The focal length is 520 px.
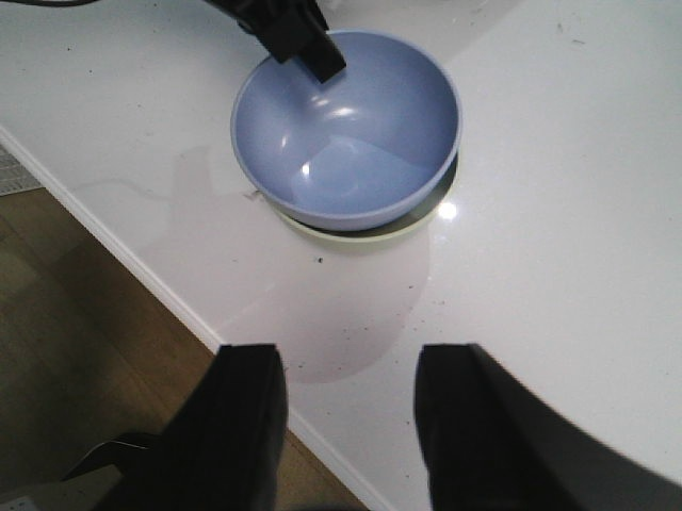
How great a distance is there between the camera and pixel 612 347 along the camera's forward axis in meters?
0.337

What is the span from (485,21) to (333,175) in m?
0.234

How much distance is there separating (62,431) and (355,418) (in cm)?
91.9

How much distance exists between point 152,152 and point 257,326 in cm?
16.9

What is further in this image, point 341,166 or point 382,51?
point 341,166

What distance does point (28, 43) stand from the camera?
1.538 feet

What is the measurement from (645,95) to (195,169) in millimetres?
371

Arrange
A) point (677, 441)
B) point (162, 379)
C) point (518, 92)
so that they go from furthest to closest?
point (162, 379)
point (518, 92)
point (677, 441)

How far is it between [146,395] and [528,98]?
0.914m

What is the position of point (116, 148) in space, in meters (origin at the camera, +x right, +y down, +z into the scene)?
(-0.173, -0.074, 0.413)

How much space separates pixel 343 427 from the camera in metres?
0.315

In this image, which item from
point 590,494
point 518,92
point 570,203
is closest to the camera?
point 590,494

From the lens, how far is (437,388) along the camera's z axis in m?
0.098

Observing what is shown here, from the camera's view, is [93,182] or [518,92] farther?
[518,92]

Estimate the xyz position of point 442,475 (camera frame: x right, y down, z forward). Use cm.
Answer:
(1.7, 3.8, 8.6)

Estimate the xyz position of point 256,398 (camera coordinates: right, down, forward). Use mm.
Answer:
(-14, 27, 92)

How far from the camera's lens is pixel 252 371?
0.101 m

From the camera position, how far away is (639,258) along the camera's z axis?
36.6 centimetres

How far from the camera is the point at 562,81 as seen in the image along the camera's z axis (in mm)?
446

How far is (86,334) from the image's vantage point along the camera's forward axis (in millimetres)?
1106

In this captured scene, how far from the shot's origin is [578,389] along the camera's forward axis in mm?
325

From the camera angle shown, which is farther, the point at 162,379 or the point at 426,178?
the point at 162,379

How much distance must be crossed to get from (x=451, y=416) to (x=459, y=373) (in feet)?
0.043
